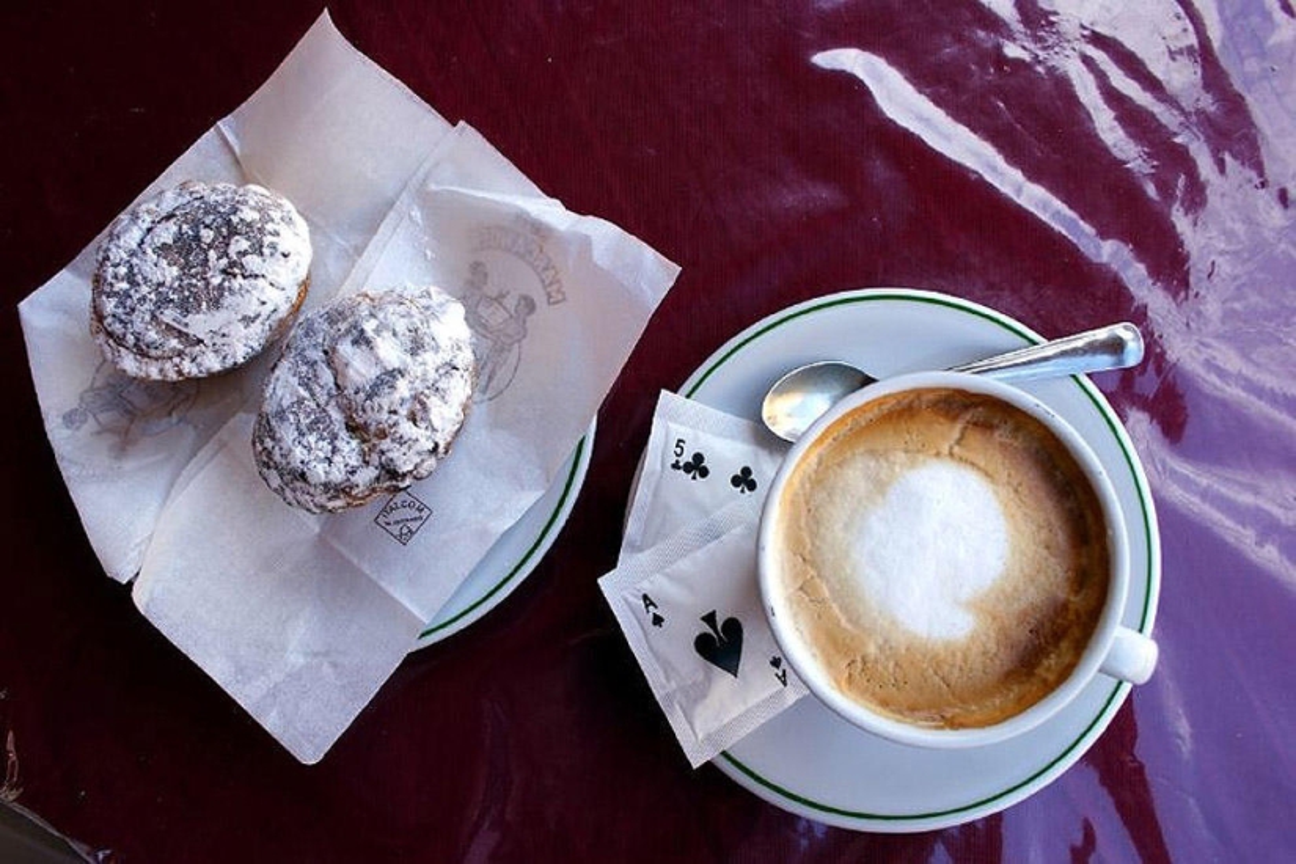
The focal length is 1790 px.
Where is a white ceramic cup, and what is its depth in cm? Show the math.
Pixel: (1100, 646)
Endpoints: (761, 517), (1153, 643)
Size in the image = sqrt((1153 - 761)**2 + (643 - 517)**2) = 412 px
Real size ~ 10.5 cm
Depth = focal length * real size / size in the image = 1790 * 10.5 / 412 = 45.6 cm
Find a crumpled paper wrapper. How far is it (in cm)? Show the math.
Pixel: (195, 435)
Endpoints: (189, 655), (484, 140)
Size in the image = sqrt((484 - 189)**2 + (655 - 140)**2) = 594 px
Real size ~ 17.3 cm
Depth = focal length * real size / size in the image = 1790 * 17.3 / 594 = 52.1 cm
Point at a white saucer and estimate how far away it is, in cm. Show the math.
Pixel: (812, 732)
Endpoints: (902, 289), (930, 827)
Size in the image = sqrt((930 - 902)**2 + (827 - 289)**2) = 539 px
Real size ~ 15.1 cm
Depth = focal length * real size / size in the image = 1790 * 15.1 / 539 = 50.1 cm
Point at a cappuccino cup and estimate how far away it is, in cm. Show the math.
Pixel: (946, 561)
Endpoints: (795, 445), (1144, 680)
Size in the image = sqrt((1144 - 795)**2 + (680 - 445)**2) = 421 px
Real size ~ 10.9 cm
Depth = focal length * real size / size in the image = 1790 * 10.9 / 421 = 46.3 cm
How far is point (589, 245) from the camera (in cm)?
51.0
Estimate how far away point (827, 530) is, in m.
0.47
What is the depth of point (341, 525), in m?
0.52
